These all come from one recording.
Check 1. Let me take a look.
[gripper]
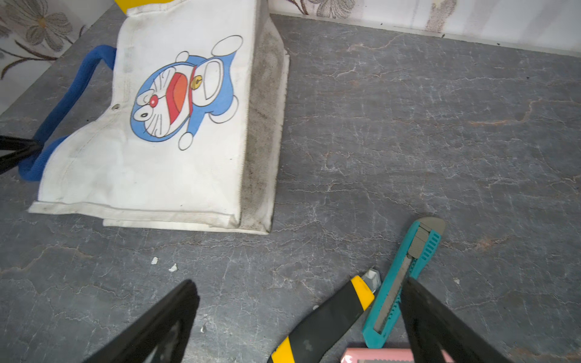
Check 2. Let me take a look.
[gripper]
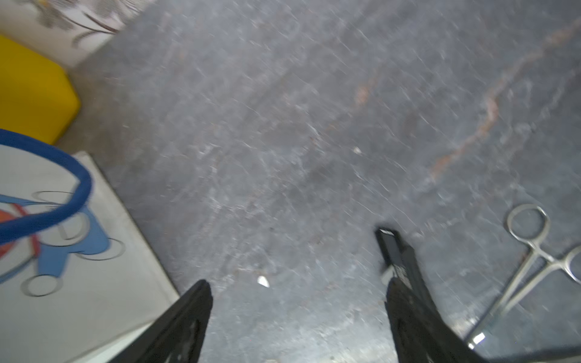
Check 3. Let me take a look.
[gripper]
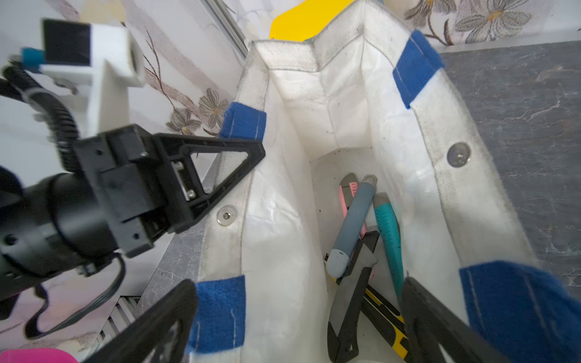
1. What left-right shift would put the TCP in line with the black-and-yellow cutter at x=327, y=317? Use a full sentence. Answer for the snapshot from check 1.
Laterally, the black-and-yellow cutter at x=327, y=317 lies away from the gripper tips by 3.5 centimeters right.
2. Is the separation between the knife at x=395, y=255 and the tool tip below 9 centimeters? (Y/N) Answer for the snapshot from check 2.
N
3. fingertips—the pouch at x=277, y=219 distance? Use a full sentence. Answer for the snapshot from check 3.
The distance from the fingertips to the pouch at x=277, y=219 is 9.3 centimeters.
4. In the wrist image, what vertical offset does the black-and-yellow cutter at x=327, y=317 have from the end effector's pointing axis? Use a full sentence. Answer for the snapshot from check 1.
In the tool frame, the up-or-down offset from the tool line to the black-and-yellow cutter at x=327, y=317 is 14.3 centimeters down.
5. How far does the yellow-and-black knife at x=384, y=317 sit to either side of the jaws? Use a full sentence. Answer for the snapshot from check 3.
The sideways correction needed to align the end effector with the yellow-and-black knife at x=384, y=317 is 10.8 centimeters right.
